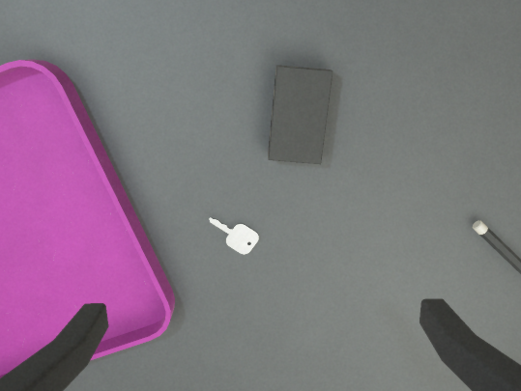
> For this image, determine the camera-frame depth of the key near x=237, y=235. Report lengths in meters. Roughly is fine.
0.46 m.
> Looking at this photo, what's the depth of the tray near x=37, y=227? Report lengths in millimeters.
458 mm.
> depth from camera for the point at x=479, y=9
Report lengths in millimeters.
403 mm.
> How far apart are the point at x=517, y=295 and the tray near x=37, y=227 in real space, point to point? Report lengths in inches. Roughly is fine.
20 in.
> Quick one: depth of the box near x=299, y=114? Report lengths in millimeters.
407 mm.
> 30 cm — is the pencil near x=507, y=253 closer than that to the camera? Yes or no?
No.
